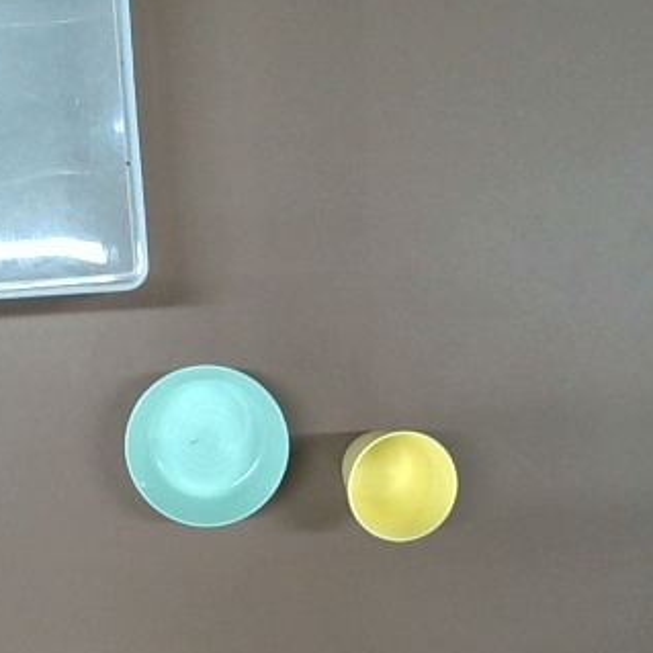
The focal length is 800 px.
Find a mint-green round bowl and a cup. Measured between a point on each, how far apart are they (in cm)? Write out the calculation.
Mint-green round bowl: pixel (207, 428), depth ≈ 61.9 cm
Cup: pixel (400, 477), depth ≈ 60.8 cm
Difference in the image plane ≈ 15.2 cm
Depth difference = 61.9 - 60.8 = 1.1 cm
Distance = sqrt(difference in the image plane^2 + depth difference^2) = sqrt(15.2^2 + 1.1^2) = 15.2 cm
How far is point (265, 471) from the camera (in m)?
0.611
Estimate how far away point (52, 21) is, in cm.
57.1
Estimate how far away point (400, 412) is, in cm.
62.1
